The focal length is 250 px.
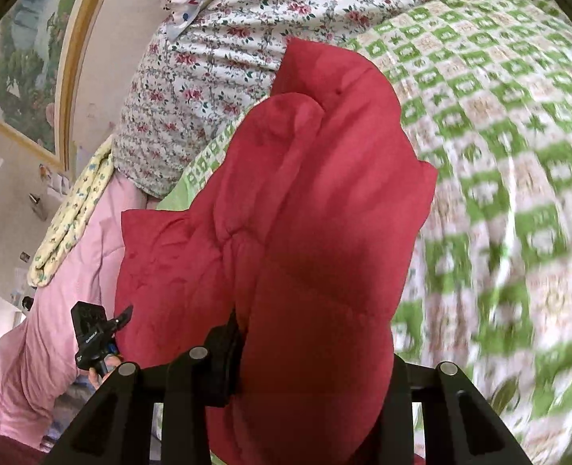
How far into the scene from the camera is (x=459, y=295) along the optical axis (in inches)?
5.15

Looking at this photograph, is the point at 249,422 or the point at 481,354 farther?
the point at 481,354

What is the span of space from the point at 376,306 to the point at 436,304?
0.102 metres

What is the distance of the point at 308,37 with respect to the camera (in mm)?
385

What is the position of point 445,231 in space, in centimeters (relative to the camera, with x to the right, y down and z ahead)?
(12.3, -0.2, 16.1)

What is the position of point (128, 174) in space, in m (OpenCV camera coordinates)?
(-0.614, -0.233, 0.798)

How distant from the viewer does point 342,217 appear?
0.087 m

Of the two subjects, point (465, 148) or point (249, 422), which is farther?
point (465, 148)

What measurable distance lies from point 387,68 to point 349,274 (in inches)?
14.68

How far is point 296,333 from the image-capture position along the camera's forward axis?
80 mm

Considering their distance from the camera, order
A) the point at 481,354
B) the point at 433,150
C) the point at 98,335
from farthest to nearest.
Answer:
the point at 98,335
the point at 433,150
the point at 481,354

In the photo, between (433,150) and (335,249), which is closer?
(335,249)

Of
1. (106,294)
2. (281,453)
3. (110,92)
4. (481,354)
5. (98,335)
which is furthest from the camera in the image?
(110,92)

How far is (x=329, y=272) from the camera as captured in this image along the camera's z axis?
85 millimetres

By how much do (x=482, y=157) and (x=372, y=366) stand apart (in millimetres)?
196

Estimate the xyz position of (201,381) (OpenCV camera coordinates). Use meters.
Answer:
(-0.029, 0.050, 0.069)

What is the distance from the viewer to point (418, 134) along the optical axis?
0.222m

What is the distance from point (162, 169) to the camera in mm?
767

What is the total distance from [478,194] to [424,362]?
0.131 meters

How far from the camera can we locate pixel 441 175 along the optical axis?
0.600 ft

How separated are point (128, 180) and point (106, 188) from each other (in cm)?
10.1

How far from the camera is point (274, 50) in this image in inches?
16.40

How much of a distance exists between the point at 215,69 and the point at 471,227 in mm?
564
